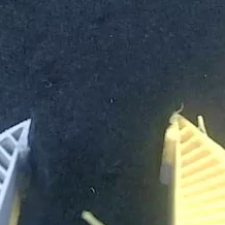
Q1. Give me the range from the camera to the spot at pixel (203, 219). (Unit: mm) Leave out the unit.
A1. 101

Q2. Where along the depth axis is the spot at pixel (207, 147), counting from the camera, in mm? Leave out the unit.
A2. 126

Q3. I want to know how far the spot at pixel (119, 71) is from the camera. (Unit: mm) Leave out the unit.
A3. 194

Q4. Estimate depth: the spot at pixel (141, 182). (Unit: mm) Leave out the unit.
A4. 182

Q5. Could you check which is nearer to the camera, the spot at pixel (135, 154) or the spot at pixel (193, 191)?
A5. spot at pixel (193, 191)

Q6. For this image, determine the depth of the spot at pixel (29, 82). (Unit: mm) Leave out the unit.
A6. 177

